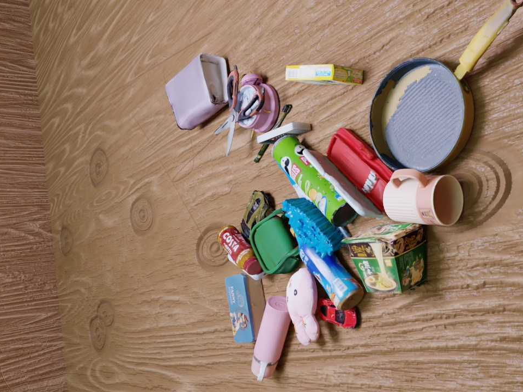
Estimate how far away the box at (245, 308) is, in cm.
125.8
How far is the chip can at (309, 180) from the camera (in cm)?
104.6
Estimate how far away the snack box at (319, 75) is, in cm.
100.2
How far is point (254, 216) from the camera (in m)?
1.218
